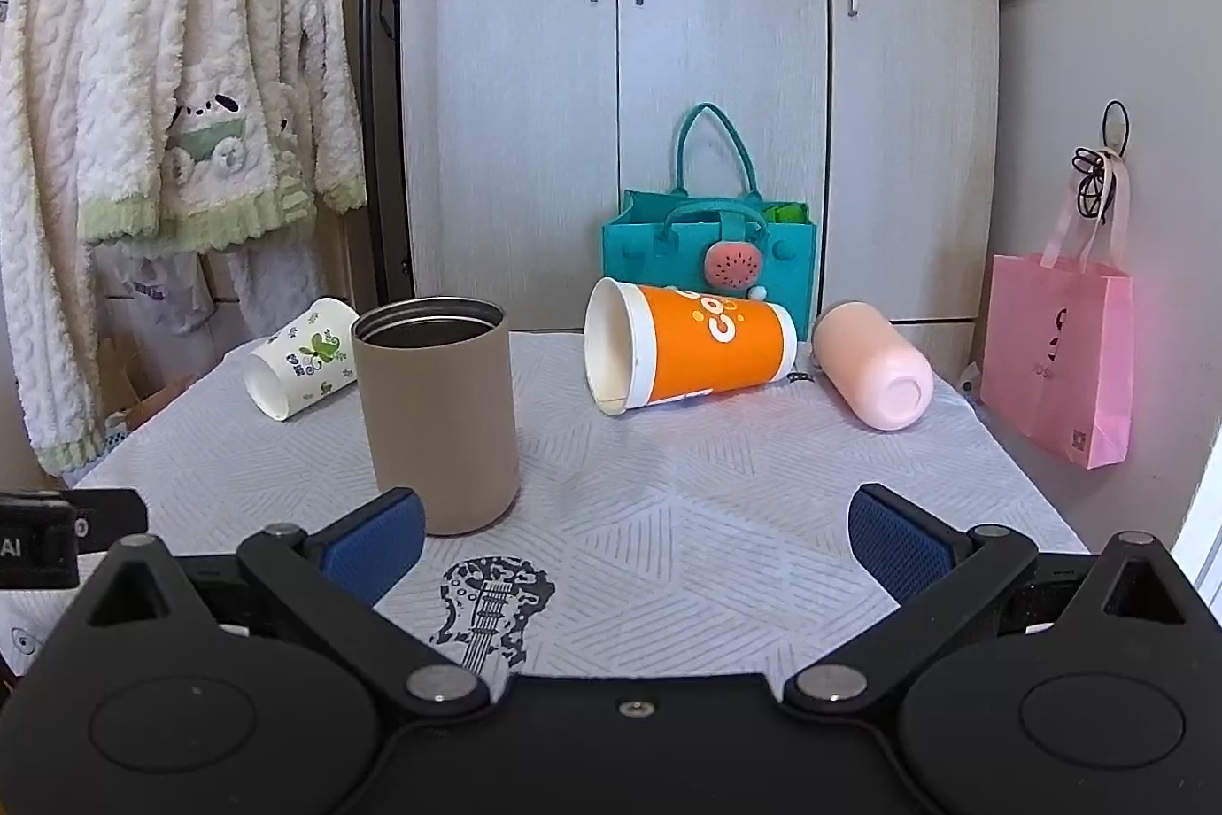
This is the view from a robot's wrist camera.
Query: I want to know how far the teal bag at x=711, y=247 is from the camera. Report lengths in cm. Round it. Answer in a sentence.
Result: Along the camera's viewing axis, the teal bag at x=711, y=247 is 86 cm out.
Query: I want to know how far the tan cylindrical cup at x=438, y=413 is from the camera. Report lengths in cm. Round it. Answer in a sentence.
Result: Along the camera's viewing axis, the tan cylindrical cup at x=438, y=413 is 28 cm out.
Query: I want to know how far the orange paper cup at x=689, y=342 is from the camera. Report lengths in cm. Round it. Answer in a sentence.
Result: Along the camera's viewing axis, the orange paper cup at x=689, y=342 is 41 cm out.
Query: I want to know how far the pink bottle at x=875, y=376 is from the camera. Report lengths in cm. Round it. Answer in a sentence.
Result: Along the camera's viewing axis, the pink bottle at x=875, y=376 is 39 cm out.
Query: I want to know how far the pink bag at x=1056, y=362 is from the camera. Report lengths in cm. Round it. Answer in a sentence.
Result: Along the camera's viewing axis, the pink bag at x=1056, y=362 is 80 cm out.
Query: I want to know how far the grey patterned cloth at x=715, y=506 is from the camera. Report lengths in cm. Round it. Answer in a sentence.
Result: Along the camera's viewing axis, the grey patterned cloth at x=715, y=506 is 33 cm out.
